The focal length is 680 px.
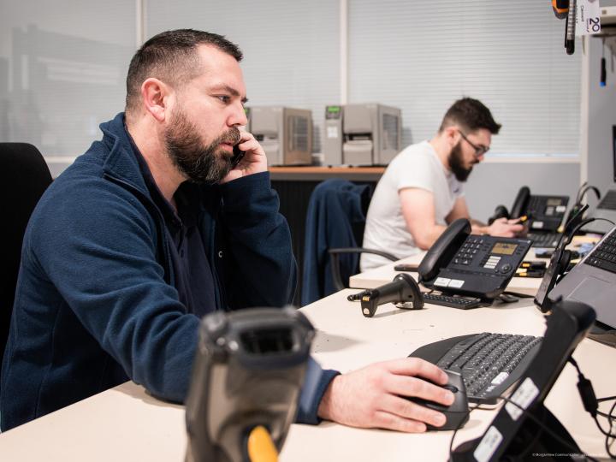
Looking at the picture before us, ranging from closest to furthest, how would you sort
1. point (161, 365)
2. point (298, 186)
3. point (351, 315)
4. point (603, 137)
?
1. point (161, 365)
2. point (351, 315)
3. point (603, 137)
4. point (298, 186)

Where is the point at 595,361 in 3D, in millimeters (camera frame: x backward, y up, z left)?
(-1128, -217, -477)

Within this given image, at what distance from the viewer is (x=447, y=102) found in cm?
494

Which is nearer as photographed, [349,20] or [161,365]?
[161,365]

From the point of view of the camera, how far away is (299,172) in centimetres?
465

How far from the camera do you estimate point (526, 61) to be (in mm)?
4715

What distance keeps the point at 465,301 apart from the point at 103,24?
5.18m

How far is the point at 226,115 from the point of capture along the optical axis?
1304mm

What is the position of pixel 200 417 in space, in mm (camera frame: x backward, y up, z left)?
(-441, -121, 70)

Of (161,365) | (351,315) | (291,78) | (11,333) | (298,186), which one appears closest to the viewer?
(161,365)

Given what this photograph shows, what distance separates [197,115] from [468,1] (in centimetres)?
406

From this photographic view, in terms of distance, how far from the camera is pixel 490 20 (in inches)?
189

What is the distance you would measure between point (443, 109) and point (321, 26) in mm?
1160

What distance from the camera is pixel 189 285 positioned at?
1.37 meters

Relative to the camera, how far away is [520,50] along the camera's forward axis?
4734 mm

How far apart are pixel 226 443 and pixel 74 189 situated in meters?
0.70

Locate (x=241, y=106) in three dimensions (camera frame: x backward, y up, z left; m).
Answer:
(-1.35, 0.25, 0.13)

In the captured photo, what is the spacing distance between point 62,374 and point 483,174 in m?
4.02

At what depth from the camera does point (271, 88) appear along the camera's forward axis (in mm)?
5422

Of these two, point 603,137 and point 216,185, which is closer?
point 216,185

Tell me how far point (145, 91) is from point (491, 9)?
405 cm

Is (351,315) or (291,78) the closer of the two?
(351,315)

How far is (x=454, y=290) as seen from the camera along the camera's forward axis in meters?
1.66
